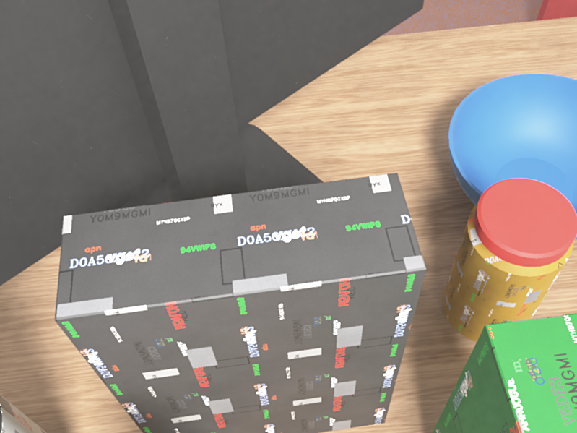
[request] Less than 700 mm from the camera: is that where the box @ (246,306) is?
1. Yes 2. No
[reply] 1
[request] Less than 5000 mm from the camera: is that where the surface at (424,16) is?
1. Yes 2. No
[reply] 1
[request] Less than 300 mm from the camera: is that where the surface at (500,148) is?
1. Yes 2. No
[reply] 2
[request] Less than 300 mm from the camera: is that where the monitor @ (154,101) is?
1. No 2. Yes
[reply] 1
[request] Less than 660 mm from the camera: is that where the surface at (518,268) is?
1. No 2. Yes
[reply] 2
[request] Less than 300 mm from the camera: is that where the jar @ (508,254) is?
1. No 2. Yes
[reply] 1
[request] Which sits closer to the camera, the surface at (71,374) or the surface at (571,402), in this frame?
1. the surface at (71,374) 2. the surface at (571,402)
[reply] 2
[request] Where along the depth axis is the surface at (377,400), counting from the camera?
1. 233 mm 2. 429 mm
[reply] 2
